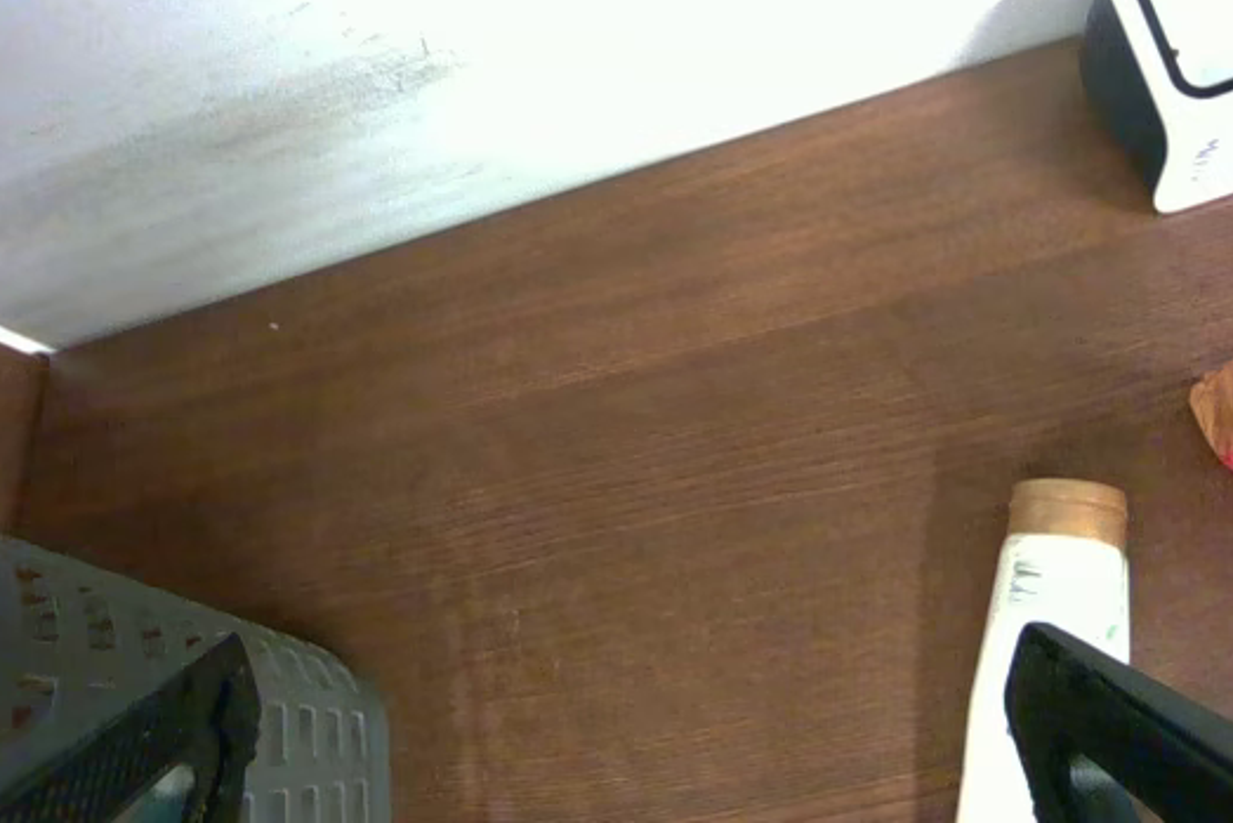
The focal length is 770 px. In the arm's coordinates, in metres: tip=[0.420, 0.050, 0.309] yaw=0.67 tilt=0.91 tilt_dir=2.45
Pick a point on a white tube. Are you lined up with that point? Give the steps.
White tube: pixel (1062, 574)
Where the gripper would land if lowered straight down: (803, 727)
Gap right in the picture ≈ 0.120 m
Gap up in the picture ≈ 0.059 m
Picture right, in the arm's axes = (cos(yaw), sin(yaw)) = (cos(0.67), sin(0.67)) = (0.784, 0.621)
Picture up, in the arm's axes = (-sin(yaw), cos(yaw)) = (-0.621, 0.784)
Move = gap right × picture right + gap up × picture up = 0.120 × (0.784, 0.621) + 0.059 × (-0.621, 0.784) = (0.057, 0.121) m
Goal = tip + move = (0.420, 0.050) + (0.057, 0.121) = (0.477, 0.171) m
Length of the move = √(0.057² + 0.121²) = 0.134 m
Lined up (within 0.02 m)? 0.134 ≥ 0.02, so no
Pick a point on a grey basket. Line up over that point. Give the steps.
Grey basket: pixel (76, 635)
Where the gripper would land if lowered straight down: (803, 727)
Gap right in the picture ≈ -0.201 m
Gap up in the picture ≈ 0.020 m
Picture right, in the arm's axes = (cos(yaw), sin(yaw)) = (cos(0.67), sin(0.67)) = (0.784, 0.621)
Picture up, in the arm's axes = (-sin(yaw), cos(yaw)) = (-0.621, 0.784)
Move = gap right × picture right + gap up × picture up = -0.201 × (0.784, 0.621) + 0.020 × (-0.621, 0.784) = (-0.170, -0.109) m
Goal = tip + move = (0.420, 0.050) + (-0.170, -0.109) = (0.250, -0.059) m
Length of the move = √((-0.170)² + (-0.109)²) = 0.202 m
Lined up already (within 0.02 m)? 0.202 ≥ 0.02, so no
